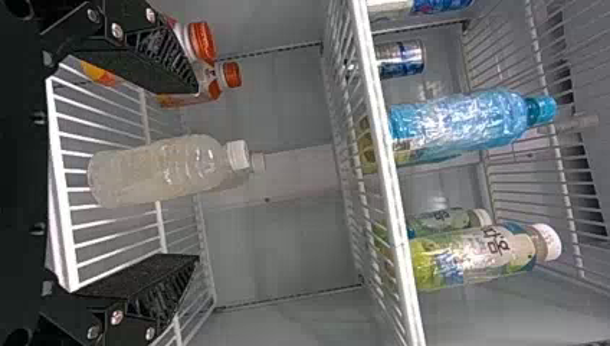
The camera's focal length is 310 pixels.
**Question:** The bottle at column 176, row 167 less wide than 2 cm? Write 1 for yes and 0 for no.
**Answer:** 0

